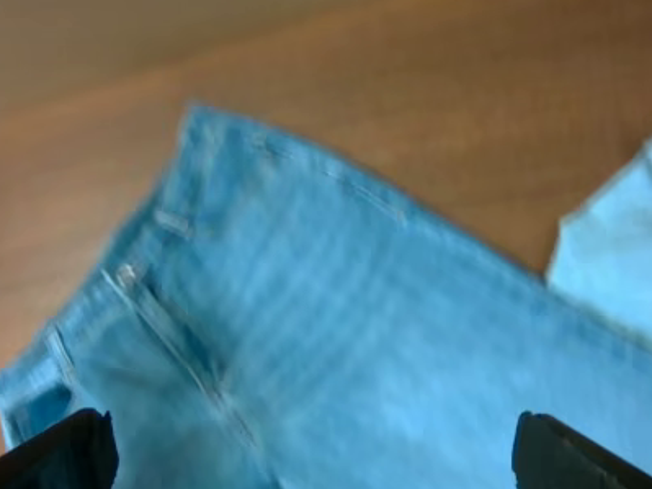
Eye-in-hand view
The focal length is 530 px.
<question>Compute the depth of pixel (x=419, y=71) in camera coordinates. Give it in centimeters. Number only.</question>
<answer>46.3</answer>
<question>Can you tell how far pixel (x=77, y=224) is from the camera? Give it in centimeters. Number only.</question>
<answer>56.1</answer>
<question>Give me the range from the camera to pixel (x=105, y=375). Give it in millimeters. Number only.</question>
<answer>480</answer>
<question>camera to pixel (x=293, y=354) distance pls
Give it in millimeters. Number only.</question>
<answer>421</answer>
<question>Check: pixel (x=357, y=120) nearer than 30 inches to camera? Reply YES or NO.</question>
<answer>YES</answer>
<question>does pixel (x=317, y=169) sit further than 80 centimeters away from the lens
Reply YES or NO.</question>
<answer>NO</answer>
